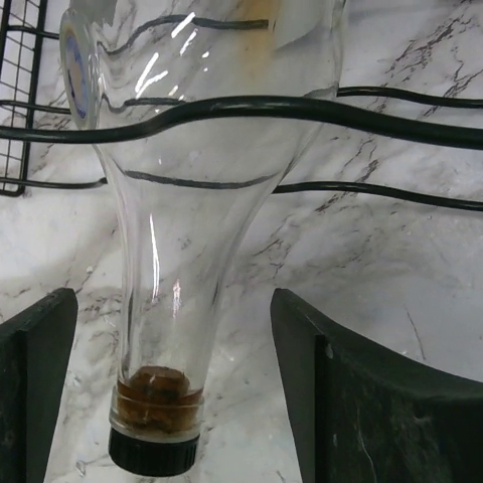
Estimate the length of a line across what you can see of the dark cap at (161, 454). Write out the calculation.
Physical span ≈ 2.6 cm
Opposite edges: (109, 450), (194, 458)
Span in pixels = √((194 − 109)² + (458 − 450)²) = 85 px
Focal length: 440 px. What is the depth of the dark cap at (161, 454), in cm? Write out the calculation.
Depth = focal length × physical span / span in pixels = 440 × 2.6 / 85 = 13.5 cm
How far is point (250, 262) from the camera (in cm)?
19.3
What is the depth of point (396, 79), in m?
0.169
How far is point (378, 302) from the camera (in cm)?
17.0
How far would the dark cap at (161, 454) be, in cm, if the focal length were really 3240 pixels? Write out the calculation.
Depth = focal length × physical span / span in pixels = 3240 × 2.6 / 85 = 99.1 cm
